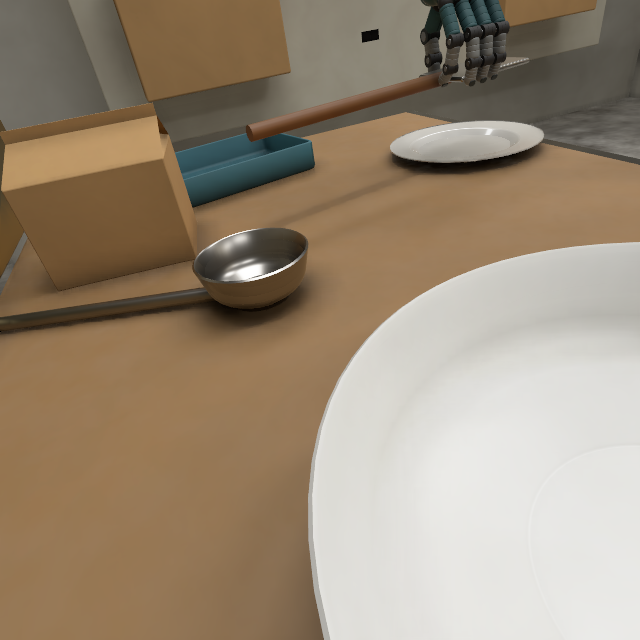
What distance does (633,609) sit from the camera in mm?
194

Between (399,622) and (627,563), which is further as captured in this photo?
(627,563)

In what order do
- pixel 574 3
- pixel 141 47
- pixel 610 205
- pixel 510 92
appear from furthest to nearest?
pixel 510 92 > pixel 574 3 > pixel 141 47 > pixel 610 205

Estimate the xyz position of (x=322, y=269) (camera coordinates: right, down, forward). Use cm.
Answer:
(0.3, -5.8, 50.7)

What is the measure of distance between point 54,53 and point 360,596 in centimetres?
329.1

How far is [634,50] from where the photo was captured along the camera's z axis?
4.002 m

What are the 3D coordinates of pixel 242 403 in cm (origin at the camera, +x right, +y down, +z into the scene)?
(-6.1, 6.5, 34.6)

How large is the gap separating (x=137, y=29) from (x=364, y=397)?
2394mm

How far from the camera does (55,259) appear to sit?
21.16 inches

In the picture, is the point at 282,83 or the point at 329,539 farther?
the point at 282,83

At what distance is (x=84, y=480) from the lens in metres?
0.307

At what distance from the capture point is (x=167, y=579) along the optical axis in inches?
9.53

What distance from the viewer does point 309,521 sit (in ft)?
0.527

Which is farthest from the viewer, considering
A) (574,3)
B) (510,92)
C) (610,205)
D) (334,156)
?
(510,92)

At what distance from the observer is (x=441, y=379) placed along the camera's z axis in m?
0.277

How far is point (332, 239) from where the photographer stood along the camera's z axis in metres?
0.569

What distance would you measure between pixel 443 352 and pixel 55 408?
12.63 inches

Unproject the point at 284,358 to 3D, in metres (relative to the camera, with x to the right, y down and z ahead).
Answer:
(-0.031, 0.033, 0.384)

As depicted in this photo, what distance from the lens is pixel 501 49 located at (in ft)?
2.025

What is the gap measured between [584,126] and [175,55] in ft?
10.822

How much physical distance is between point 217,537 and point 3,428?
0.751ft

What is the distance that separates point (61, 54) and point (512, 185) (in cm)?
295.7

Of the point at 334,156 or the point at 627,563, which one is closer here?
the point at 627,563
